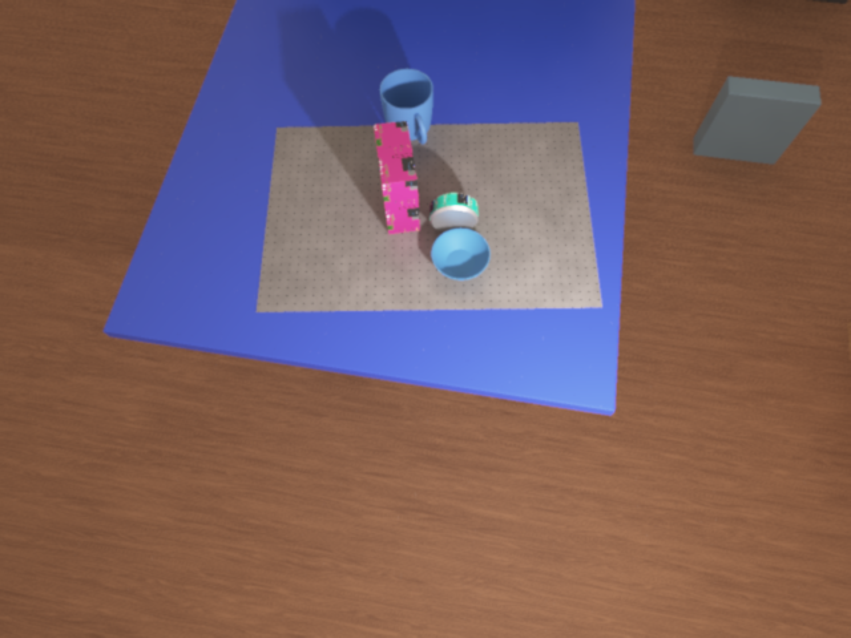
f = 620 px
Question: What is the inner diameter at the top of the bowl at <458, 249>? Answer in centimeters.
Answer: 9.8 centimeters

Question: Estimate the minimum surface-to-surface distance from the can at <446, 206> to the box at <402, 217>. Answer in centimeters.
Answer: 1.9 centimeters

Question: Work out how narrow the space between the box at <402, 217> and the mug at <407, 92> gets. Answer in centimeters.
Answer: 5.1 centimeters

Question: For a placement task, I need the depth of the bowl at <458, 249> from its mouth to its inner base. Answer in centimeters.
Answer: 3.0 centimeters

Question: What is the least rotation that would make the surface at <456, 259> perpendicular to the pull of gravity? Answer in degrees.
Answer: 0°

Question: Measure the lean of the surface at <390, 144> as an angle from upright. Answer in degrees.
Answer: 90°

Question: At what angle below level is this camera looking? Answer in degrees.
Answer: 66°

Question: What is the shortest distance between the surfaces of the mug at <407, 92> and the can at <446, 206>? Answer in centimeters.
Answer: 14.0 centimeters

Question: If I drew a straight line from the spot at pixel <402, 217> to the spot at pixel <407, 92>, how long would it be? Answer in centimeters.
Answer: 29.8 centimeters

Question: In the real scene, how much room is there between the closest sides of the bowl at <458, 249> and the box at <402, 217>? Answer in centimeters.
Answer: 4.8 centimeters

